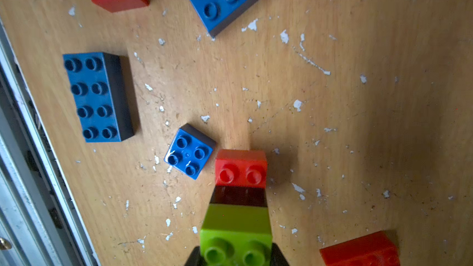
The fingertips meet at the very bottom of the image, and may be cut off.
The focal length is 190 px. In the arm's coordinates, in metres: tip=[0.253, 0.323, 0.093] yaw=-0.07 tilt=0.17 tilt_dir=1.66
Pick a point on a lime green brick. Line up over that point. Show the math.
Lime green brick: pixel (236, 223)
Going straight down, the gripper lands at: (231, 255)
Error right in the image ≈ 0.001 m
Error up in the image ≈ 0.022 m
Image right, in the arm's axes = (cos(yaw), sin(yaw)) = (cos(-0.07), sin(-0.07)) = (0.998, -0.070)
Image up, in the arm's axes = (-sin(yaw), cos(yaw)) = (0.070, 0.998)
Move = error right × image right + error up × image up = 0.001 × (0.998, -0.070) + 0.022 × (0.070, 0.998) = (0.003, 0.022) m
New position = tip + move = (0.253, 0.323) + (0.003, 0.022) = (0.256, 0.345) m
Length of the move = √(0.003² + 0.022²) = 0.022 m
Lined up already (within 0.02 m)? 0.022 ≥ 0.02, so no
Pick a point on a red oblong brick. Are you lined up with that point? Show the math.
Red oblong brick: pixel (360, 260)
Going straight down, the gripper lands at: (231, 255)
Error right in the image ≈ 0.120 m
Error up in the image ≈ -0.068 m
Image right, in the arm's axes = (cos(yaw), sin(yaw)) = (cos(-0.07), sin(-0.07)) = (0.998, -0.070)
Image up, in the arm's axes = (-sin(yaw), cos(yaw)) = (0.070, 0.998)
Move = error right × image right + error up × image up = 0.120 × (0.998, -0.070) + (-0.068) × (0.070, 0.998) = (0.115, -0.076) m
New position = tip + move = (0.253, 0.323) + (0.115, -0.076) = (0.368, 0.247) m
Length of the move = √(0.115² + (-0.076)²) = 0.138 m
Lined up (within 0.02 m)? 0.138 ≥ 0.02, so no
